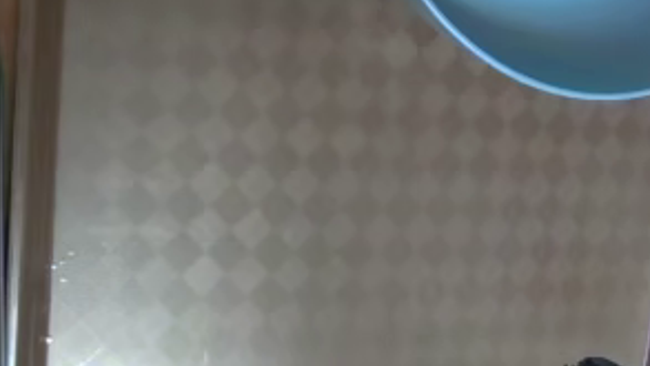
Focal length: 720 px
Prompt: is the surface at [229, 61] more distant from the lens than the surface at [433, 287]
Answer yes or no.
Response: No.

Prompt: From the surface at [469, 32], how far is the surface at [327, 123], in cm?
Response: The distance is about 6.0 centimeters.

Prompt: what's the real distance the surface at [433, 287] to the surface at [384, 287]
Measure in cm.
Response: Around 2.2 centimeters.

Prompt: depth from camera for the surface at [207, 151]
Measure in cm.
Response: Around 25.8 centimeters.

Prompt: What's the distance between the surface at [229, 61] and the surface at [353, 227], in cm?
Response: About 8.2 centimeters.

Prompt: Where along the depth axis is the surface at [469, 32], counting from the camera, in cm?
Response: Roughly 26.2 centimeters.

